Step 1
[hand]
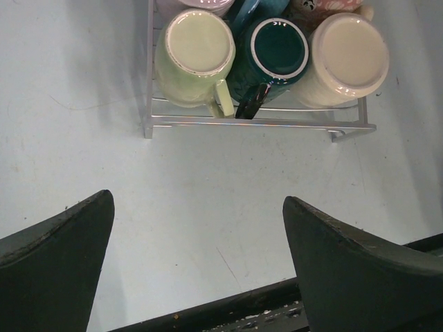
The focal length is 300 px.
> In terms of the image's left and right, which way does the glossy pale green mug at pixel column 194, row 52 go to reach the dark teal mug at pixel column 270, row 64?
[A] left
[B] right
B
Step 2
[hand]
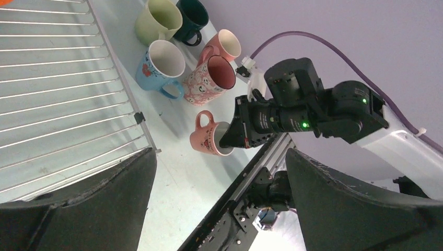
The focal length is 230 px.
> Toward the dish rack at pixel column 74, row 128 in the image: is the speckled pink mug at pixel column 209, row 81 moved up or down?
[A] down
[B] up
A
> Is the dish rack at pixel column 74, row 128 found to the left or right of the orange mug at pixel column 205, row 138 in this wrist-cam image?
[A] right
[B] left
B
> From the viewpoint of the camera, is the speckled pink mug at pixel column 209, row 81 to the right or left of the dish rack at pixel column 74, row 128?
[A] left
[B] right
B
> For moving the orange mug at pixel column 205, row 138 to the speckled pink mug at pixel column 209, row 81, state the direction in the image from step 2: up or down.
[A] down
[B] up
B
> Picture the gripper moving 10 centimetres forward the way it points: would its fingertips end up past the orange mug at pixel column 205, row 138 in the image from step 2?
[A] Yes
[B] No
B
